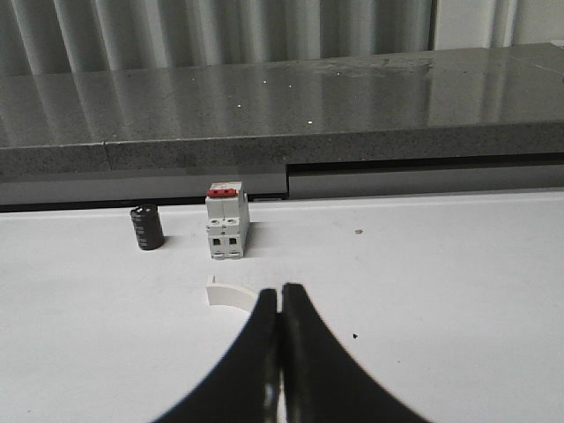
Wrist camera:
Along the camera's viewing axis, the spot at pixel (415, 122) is 21.4 in out.
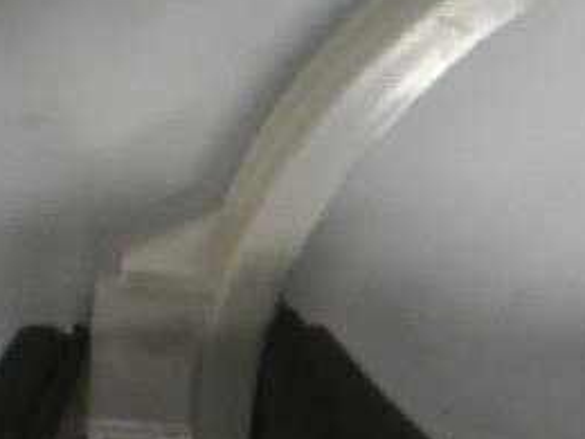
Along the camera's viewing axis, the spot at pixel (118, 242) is 5.0 in out.
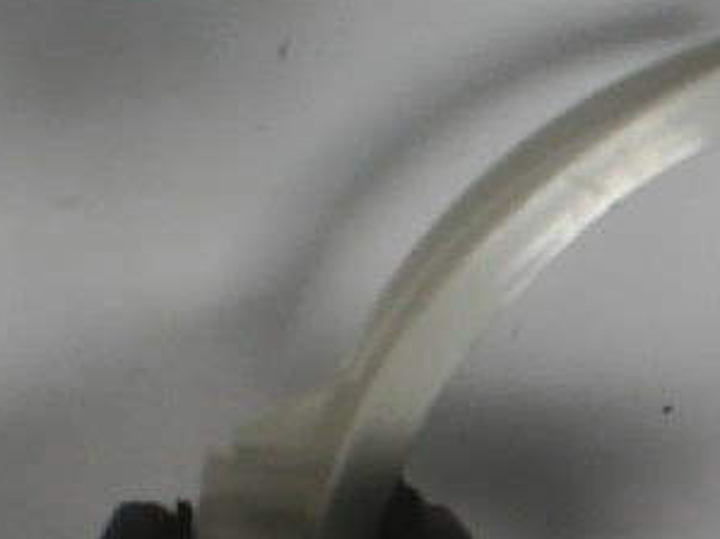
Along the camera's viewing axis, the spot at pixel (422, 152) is 6.4 in out.
